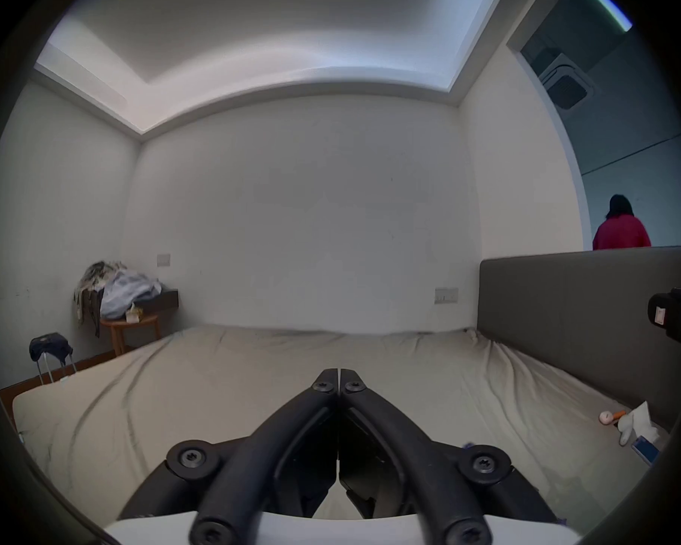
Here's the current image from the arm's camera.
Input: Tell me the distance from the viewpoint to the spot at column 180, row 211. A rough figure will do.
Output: 1.4 metres
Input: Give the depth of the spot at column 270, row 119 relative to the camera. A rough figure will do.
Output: 1.4 metres
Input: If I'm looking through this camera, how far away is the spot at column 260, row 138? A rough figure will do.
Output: 1.4 metres
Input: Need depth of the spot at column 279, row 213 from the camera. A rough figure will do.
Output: 1.4 metres
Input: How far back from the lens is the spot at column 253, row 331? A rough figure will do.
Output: 1.3 metres
